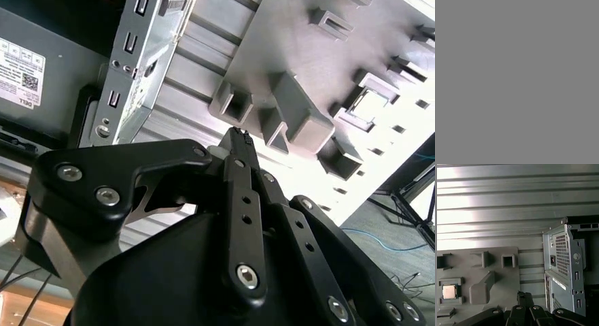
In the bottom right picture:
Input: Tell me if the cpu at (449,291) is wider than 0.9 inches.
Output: Yes
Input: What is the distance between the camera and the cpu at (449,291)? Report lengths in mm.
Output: I'd estimate 334 millimeters.
